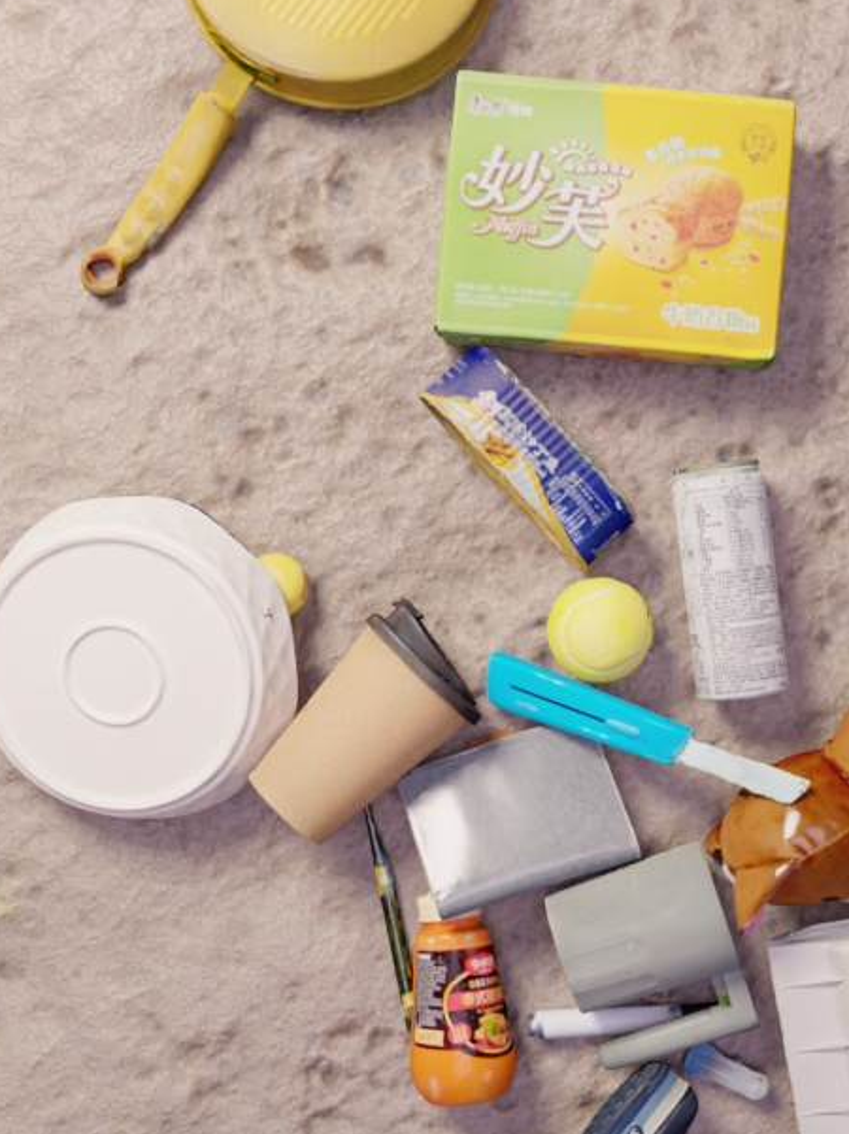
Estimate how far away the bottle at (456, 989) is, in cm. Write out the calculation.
Edge pixels: (463, 915), (462, 1106)
Actual size ≈ 11.9 cm
Size in pixels = √((463 - 462)² + (1106 - 915)²) = 191 px
Focal length ≈ 1730 px
Depth = focal length · actual size / size in pixels = 1730 · 11.9 / 191 = 107.8 cm
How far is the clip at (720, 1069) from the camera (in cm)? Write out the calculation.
Edge pixels: (684, 1054), (769, 1088)
Actual size ≈ 5.9 cm
Size in pixels = √((769 - 684)² + (1088 - 1054)²) = 92 px
Depth = focal length · actual size / size in pixels = 1730 · 5.9 / 92 = 110.9 cm
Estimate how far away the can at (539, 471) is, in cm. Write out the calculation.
Edge pixels: (449, 367), (607, 542)
Actual size ≈ 14.5 cm
Size in pixels = √((607 - 449)² + (542 - 367)²) = 236 px
Depth = focal length · actual size / size in pixels = 1730 · 14.5 / 236 = 106.3 cm
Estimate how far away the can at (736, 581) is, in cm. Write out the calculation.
Edge pixels: (717, 464), (746, 699)
Actual size ≈ 14.8 cm
Size in pixels = √((746 - 717)² + (699 - 464)²) = 237 px
Depth = focal length · actual size / size in pixels = 1730 · 14.8 / 237 = 108.0 cm
